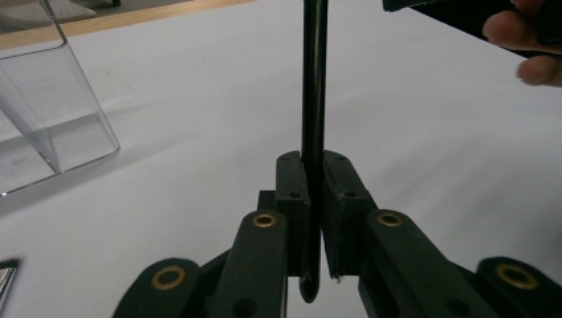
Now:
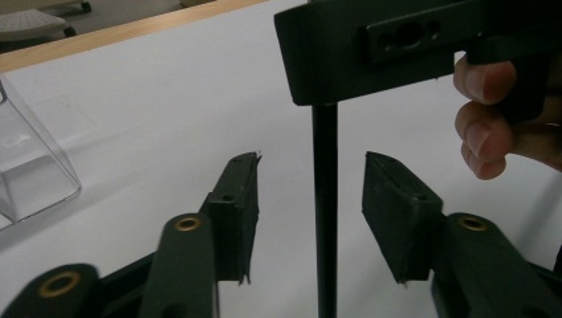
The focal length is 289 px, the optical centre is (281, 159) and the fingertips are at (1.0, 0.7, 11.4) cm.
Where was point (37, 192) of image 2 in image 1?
[79, 148]
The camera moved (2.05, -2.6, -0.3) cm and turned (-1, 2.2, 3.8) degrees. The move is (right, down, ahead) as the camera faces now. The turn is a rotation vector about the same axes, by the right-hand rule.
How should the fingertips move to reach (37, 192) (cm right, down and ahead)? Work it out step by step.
Same point in image 1: (79, 148)
Lens distortion: small
With the camera's turn undone = (79, 148) rotated by (1, -2.2, -3.8) degrees = (61, 157)
Disparity in y = 157 − 192 = -35 px
Pixels from centre = 157 − 159 = -2 px
Depth = (focal length × move down − pixels from centre × move ahead) / disparity = (289 × (-2.6) − (-2) × (-0.3)) / (-35) = (-751.4 − 0.6) / (-35) = -752 / (-35) = 21.5 cm
Right of the camera ≈ -18.4 cm
Down from the camera ≈ 2.5 cm
From the fingertips = (right, down, depth) − fingertips = (-18.4, 2.5, 21.5) − (1.0, 0.7, 11.4) = (-19.4, 1.8, 10.1) cm
Would closing now pinch that exact spot? no
